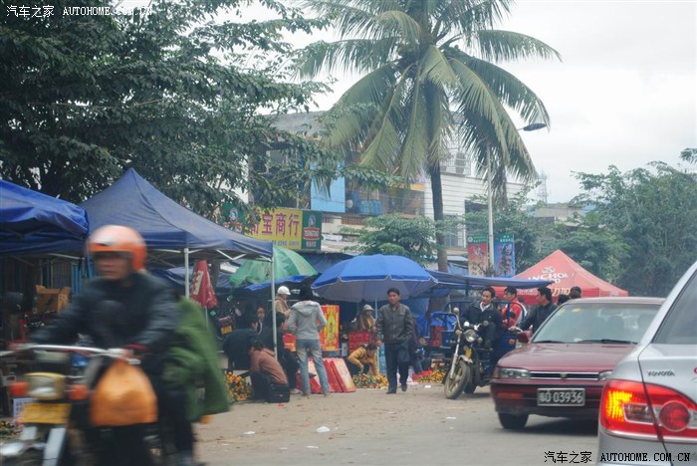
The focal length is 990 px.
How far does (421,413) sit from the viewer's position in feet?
44.5

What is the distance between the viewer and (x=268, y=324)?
18.3m

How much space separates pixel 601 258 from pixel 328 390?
24809mm

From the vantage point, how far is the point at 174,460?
18.4 ft

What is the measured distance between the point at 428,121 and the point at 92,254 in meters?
23.1

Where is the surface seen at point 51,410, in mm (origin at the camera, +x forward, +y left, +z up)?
(4906, 1476, -883)

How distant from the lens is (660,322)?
4492mm

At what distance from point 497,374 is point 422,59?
1761 centimetres

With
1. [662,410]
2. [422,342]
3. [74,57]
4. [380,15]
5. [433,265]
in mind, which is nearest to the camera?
[662,410]

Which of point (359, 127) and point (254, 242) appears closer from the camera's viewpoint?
point (254, 242)

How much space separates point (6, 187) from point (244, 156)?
9236 millimetres

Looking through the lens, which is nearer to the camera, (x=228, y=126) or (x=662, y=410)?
(x=662, y=410)

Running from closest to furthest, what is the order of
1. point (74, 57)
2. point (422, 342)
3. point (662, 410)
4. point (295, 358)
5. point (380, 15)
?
point (662, 410) → point (74, 57) → point (295, 358) → point (422, 342) → point (380, 15)

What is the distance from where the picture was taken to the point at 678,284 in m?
4.64

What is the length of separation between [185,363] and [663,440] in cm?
291

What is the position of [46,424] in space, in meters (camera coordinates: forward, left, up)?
(4.92, 1.51, -0.95)

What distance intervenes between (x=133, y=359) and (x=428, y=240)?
25.7 m

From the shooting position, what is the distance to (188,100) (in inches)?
641

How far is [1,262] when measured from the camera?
17.0 metres

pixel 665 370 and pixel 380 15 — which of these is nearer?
pixel 665 370

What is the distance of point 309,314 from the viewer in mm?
16453

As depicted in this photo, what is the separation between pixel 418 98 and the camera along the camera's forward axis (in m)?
27.6

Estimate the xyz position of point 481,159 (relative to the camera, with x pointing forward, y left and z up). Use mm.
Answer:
(29109, -3916, 2156)
